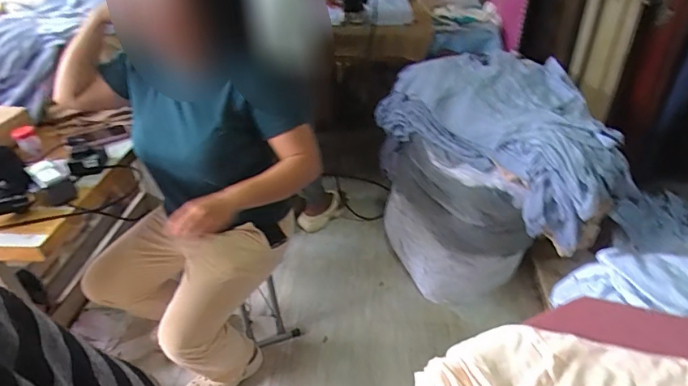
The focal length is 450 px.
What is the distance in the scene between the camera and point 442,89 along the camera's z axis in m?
1.40

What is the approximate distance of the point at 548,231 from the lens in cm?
129.0

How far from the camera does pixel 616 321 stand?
525 mm

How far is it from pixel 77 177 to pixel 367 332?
1.00m

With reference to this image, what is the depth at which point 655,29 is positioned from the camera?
1295mm

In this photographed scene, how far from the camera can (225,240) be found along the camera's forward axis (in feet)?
3.77

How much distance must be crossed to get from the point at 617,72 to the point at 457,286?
0.87 m

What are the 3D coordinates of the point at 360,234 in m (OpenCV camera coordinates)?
(0.074, 0.185, 1.996)

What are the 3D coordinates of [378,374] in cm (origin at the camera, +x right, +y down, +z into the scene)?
(11.0, 58.1, 144.6)

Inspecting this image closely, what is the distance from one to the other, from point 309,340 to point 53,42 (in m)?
1.14

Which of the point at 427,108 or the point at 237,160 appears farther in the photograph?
the point at 427,108

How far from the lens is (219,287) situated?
1.08 m

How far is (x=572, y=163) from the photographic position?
1.17 m

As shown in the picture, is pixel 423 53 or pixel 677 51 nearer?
pixel 677 51

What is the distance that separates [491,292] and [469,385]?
4.107 ft

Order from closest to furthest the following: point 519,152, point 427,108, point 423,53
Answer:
point 519,152 < point 427,108 < point 423,53

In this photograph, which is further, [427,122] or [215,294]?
[427,122]

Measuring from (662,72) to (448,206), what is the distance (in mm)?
739

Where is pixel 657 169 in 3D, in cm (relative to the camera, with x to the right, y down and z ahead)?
(118.4, -9.0, 170.5)

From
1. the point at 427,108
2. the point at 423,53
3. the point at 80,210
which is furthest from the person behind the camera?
the point at 423,53

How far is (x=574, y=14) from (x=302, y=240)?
130.3cm

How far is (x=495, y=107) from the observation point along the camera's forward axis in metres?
1.43

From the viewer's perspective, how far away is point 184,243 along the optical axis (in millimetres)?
1194
